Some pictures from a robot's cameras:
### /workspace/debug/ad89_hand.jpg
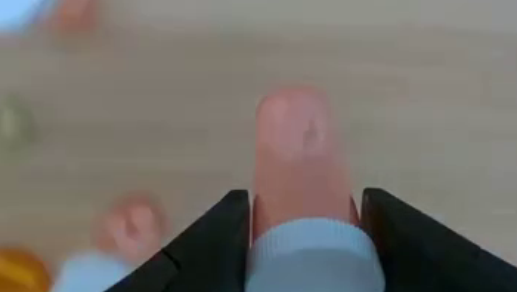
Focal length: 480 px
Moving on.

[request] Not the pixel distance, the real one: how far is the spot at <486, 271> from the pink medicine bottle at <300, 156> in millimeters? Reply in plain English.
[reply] The spot at <486, 271> and the pink medicine bottle at <300, 156> are 51 mm apart.
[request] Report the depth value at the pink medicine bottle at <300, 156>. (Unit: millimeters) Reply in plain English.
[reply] Along the camera's viewing axis, the pink medicine bottle at <300, 156> is 111 mm out.
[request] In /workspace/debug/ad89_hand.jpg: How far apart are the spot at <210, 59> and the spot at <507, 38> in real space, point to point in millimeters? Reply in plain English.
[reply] The distance separating the spot at <210, 59> and the spot at <507, 38> is roughly 129 mm.
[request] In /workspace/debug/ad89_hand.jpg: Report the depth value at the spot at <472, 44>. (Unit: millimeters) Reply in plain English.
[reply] Seen from the camera, the spot at <472, 44> lies at a depth of 203 mm.
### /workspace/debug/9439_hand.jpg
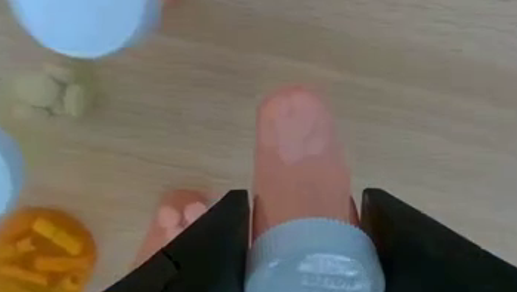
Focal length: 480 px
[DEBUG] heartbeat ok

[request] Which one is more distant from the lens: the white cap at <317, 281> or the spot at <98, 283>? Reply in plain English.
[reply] Out of the white cap at <317, 281> and the spot at <98, 283>, the one further from the camera is the spot at <98, 283>.
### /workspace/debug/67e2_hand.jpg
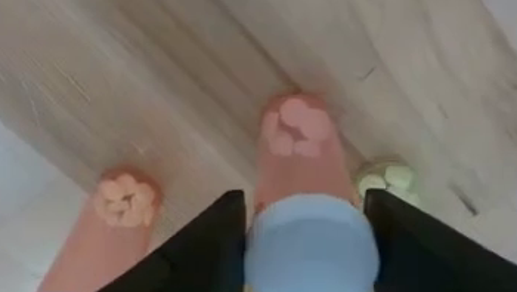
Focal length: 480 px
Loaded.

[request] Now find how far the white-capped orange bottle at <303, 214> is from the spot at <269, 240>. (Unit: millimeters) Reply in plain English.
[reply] The spot at <269, 240> and the white-capped orange bottle at <303, 214> sit about 8 mm from each other.
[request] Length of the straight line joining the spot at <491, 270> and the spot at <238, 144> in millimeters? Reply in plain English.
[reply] The 3D distance between the spot at <491, 270> and the spot at <238, 144> comes to 95 mm.
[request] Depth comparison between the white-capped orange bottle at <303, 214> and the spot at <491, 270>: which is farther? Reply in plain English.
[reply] Given the white-capped orange bottle at <303, 214> and the spot at <491, 270>, the farther one from the lens is the white-capped orange bottle at <303, 214>.
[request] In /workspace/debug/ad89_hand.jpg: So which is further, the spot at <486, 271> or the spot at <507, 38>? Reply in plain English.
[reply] From the camera's viewpoint, the farther of the spot at <486, 271> and the spot at <507, 38> is the spot at <507, 38>.
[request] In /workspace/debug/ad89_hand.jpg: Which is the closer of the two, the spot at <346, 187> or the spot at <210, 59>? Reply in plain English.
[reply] Of the spot at <346, 187> and the spot at <210, 59>, the lower depth value goes to the spot at <346, 187>.
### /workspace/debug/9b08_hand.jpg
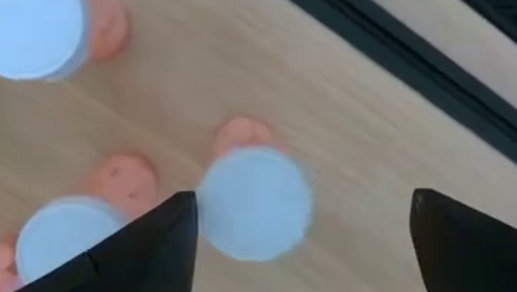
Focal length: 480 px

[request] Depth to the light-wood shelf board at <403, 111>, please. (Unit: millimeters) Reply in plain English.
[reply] The light-wood shelf board at <403, 111> lies at roughly 173 mm from the camera.
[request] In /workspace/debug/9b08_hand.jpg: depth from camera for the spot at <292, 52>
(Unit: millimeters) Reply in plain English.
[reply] The distance from the camera to the spot at <292, 52> is 165 mm.
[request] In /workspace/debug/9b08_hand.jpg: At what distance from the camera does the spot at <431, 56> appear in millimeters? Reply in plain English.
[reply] The camera sees the spot at <431, 56> at a depth of 195 mm.
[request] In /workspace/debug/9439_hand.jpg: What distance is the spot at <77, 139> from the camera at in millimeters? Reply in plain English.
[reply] Measured from the camera, the spot at <77, 139> is 169 mm away.
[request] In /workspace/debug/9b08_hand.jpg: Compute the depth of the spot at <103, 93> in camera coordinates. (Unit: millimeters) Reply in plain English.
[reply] The distance between the lens and the spot at <103, 93> is 165 mm.
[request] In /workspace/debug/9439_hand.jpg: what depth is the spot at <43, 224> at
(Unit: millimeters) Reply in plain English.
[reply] From the look of it, the spot at <43, 224> is 174 mm from the camera.
